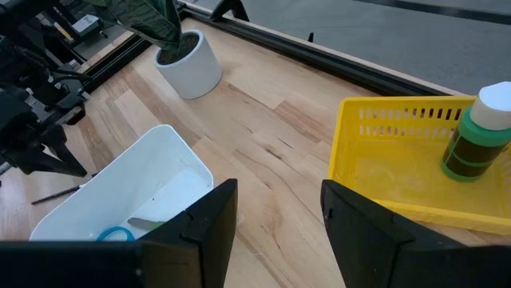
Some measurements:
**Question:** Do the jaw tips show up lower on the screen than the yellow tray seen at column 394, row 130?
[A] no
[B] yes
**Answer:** [B]

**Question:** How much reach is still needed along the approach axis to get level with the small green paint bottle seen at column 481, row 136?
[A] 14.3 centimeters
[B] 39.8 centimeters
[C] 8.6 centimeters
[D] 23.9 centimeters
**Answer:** [C]

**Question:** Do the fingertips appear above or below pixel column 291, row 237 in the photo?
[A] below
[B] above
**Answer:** [B]

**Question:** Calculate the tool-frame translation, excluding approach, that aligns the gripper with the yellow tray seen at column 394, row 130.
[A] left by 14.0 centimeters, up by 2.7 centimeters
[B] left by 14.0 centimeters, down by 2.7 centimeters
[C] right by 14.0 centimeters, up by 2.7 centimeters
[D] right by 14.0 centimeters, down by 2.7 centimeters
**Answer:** [D]

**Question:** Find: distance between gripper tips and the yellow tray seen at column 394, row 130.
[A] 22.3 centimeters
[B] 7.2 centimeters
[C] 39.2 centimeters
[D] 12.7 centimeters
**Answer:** [A]

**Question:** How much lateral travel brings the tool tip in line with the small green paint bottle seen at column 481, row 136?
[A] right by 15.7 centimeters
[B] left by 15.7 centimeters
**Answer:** [A]

